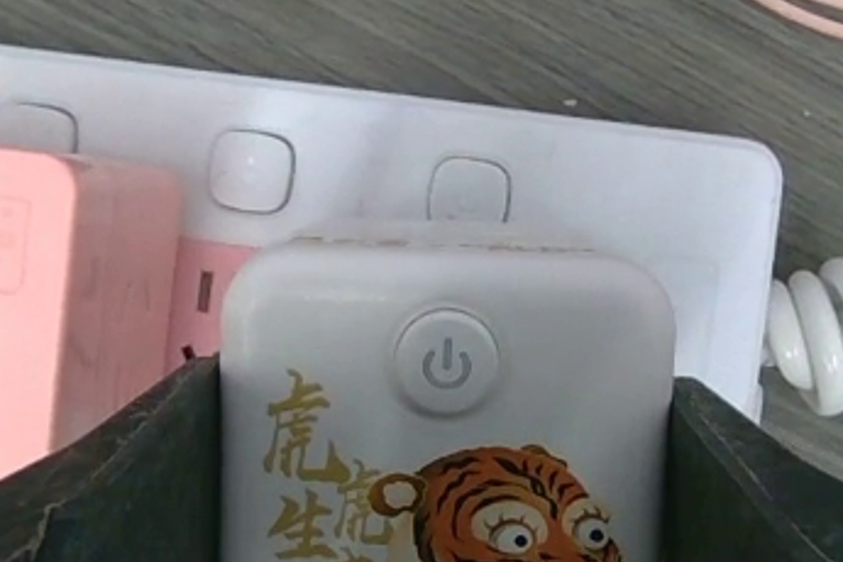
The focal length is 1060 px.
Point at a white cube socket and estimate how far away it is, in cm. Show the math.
Pixel: (448, 355)
Endpoints: (224, 454), (664, 459)
Span in the image = sqrt((664 - 224)^2 + (459 - 454)^2) = 440 px
Actual span: about 5.5 cm
Depth = focal length * actual span / span in the image = 1060 * 5.5 / 440 = 13.2 cm
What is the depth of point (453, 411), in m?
0.129
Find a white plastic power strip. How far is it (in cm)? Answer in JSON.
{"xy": [370, 155], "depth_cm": 20.3}
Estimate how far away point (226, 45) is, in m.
0.231
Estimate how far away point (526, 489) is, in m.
0.130
